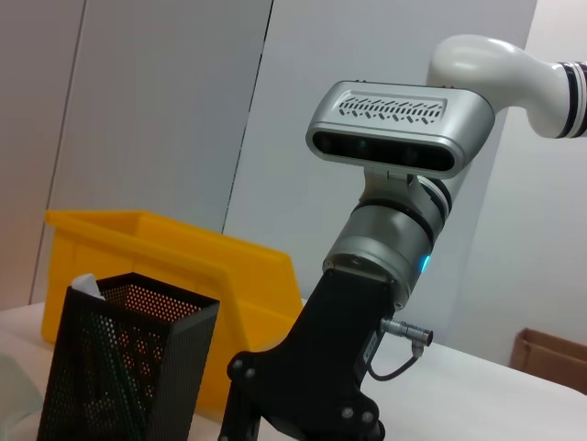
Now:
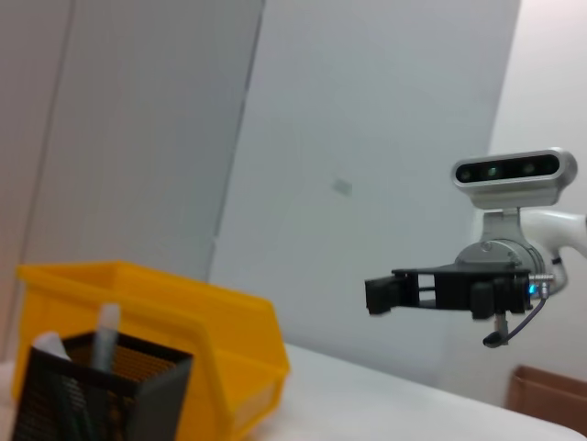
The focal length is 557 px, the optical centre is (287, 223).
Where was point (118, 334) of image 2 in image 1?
[146, 279]
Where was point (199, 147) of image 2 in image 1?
[219, 100]
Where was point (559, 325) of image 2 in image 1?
[567, 290]
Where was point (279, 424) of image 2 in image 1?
hidden
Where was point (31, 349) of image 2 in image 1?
[69, 289]
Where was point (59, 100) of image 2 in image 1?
[85, 48]
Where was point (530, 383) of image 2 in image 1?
[535, 346]
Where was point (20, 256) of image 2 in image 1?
[47, 202]
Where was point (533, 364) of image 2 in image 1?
[538, 326]
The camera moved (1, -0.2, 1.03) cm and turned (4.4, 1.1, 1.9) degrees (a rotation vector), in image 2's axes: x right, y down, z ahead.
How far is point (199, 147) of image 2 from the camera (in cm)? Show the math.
Match in image 1: (219, 100)
Lens distortion: small
Corrected for the turn = (219, 100) rotated by (-4.4, -1.1, -1.9) degrees = (206, 146)
Parallax in x = 206 - 199 = 7 px, too small to triangulate
Depth: about 83.9 cm
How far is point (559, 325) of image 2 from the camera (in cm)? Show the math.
Match in image 1: (567, 290)
Lens distortion: small
Corrected for the turn = (567, 290) rotated by (-4.4, -1.1, -1.9) degrees = (560, 324)
Parallax in x = 560 - 559 = 1 px, too small to triangulate
Depth: about 243.6 cm
